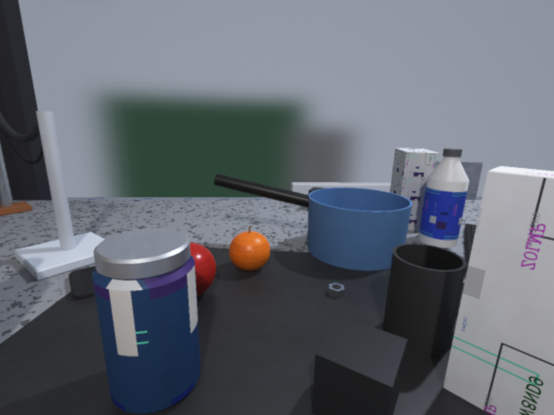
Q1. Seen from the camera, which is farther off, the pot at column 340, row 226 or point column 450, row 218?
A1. point column 450, row 218

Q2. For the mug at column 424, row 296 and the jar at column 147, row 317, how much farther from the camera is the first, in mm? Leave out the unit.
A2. 75

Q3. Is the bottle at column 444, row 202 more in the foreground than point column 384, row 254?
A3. no

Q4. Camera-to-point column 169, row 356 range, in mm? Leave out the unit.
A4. 226

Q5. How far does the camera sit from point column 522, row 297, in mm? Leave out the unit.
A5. 212

